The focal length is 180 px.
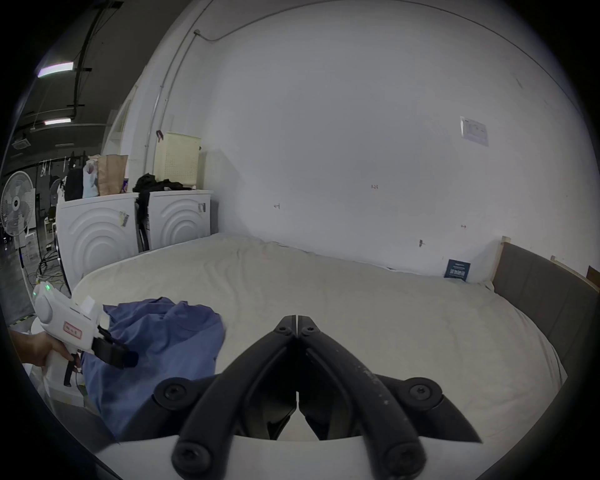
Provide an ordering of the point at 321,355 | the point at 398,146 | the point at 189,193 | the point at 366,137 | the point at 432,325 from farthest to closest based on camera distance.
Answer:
the point at 189,193 > the point at 366,137 > the point at 398,146 > the point at 432,325 > the point at 321,355

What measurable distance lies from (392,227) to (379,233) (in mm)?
86

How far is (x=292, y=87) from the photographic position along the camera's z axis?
39.49 inches

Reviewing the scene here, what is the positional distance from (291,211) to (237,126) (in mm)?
909

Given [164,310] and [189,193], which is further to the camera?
[189,193]

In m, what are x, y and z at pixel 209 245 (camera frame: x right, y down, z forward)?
(-0.541, 0.029, 0.968)

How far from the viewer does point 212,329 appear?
0.375 m

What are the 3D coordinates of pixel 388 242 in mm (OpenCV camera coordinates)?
(529, 9, 973)

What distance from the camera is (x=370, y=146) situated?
2.985ft

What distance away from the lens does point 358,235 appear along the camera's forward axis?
3.420 feet

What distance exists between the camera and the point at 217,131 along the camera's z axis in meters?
1.354

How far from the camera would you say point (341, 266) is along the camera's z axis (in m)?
0.896

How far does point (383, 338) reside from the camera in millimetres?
398

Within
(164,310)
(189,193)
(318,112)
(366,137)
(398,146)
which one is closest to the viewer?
(164,310)

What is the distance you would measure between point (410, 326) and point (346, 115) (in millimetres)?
1162

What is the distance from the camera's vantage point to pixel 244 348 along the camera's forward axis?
1.123ft

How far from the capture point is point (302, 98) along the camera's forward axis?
0.998 meters

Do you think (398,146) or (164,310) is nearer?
(164,310)

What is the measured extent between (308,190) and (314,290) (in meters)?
0.698

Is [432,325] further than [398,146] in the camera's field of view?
No

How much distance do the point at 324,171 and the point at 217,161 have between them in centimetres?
101.7

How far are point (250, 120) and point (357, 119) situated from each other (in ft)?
2.774

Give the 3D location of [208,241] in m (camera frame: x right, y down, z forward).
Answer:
(-0.586, 0.008, 1.041)
